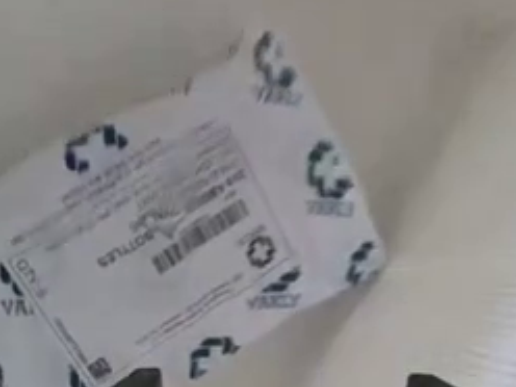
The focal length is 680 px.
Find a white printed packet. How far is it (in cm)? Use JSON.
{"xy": [175, 225], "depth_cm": 24.9}
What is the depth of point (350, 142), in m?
0.316
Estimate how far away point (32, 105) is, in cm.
28.1
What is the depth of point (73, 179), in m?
0.240
